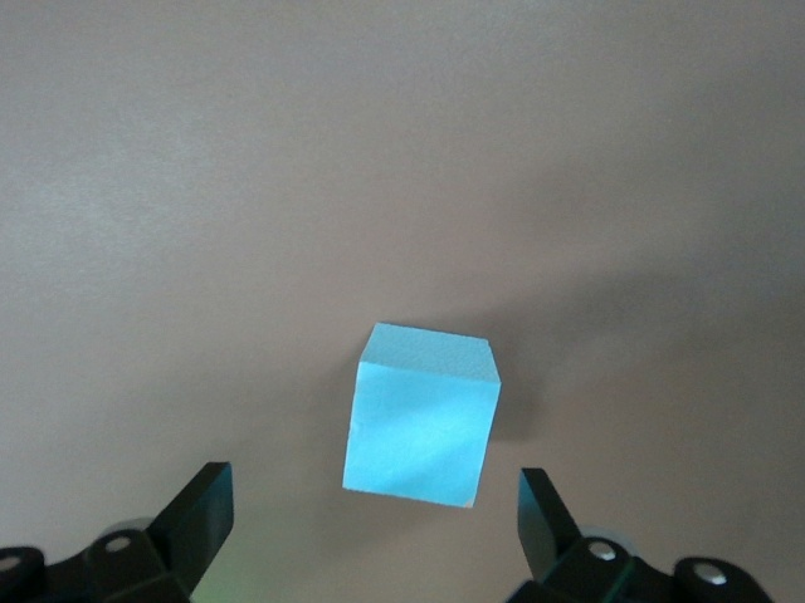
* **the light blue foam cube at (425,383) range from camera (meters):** 0.20
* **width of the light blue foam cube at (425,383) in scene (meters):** 0.06
